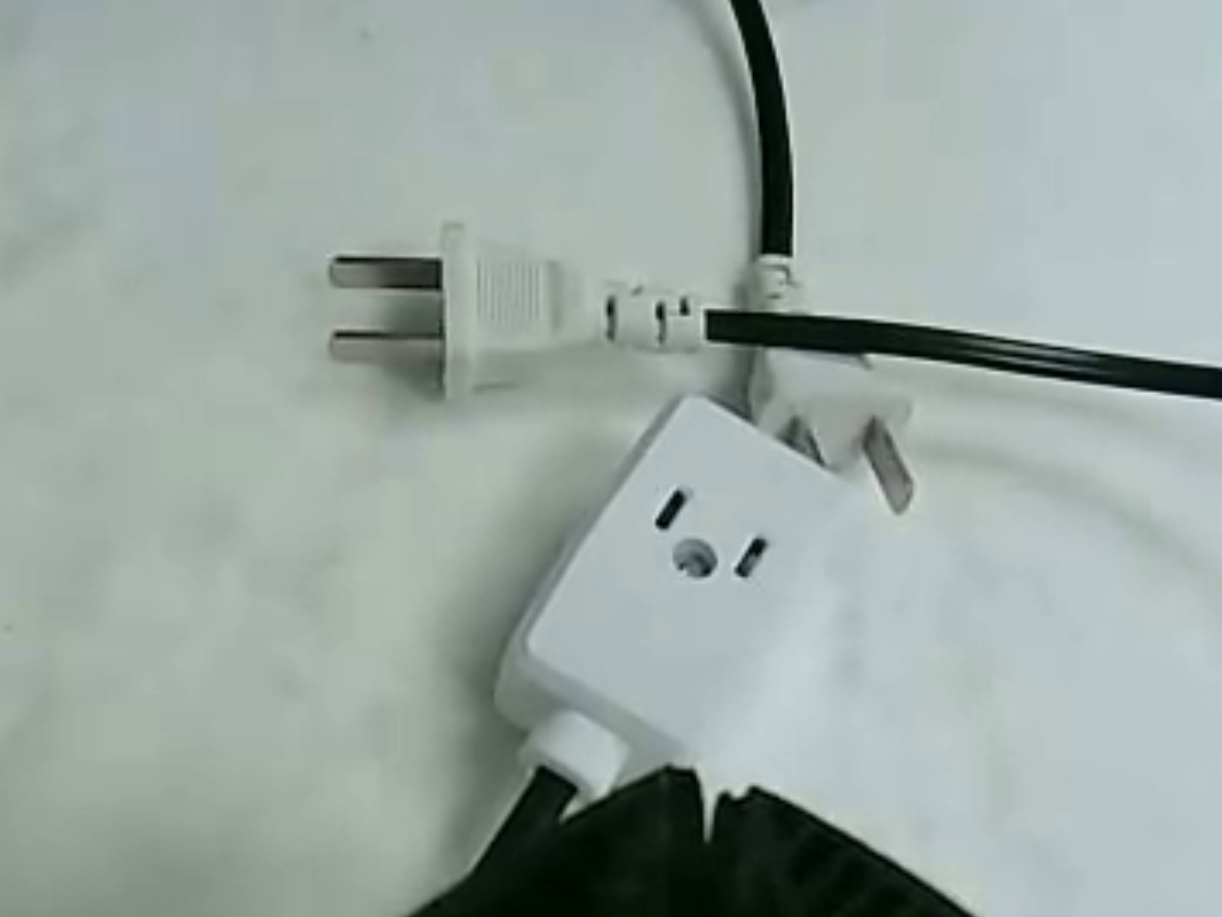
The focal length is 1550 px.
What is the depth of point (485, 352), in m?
0.23
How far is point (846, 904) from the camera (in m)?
0.12
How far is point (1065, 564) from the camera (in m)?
0.25
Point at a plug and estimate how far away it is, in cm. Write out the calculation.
Position in the image: (664, 613)
Endpoints: (569, 549), (764, 671)
Apparent size = sqrt((764 - 569)^2 + (671 - 549)^2) = 230 px
Real size: about 3.1 cm
Distance = focal length * real size / apparent size = 1550 * 3.1 / 230 = 20.9 cm
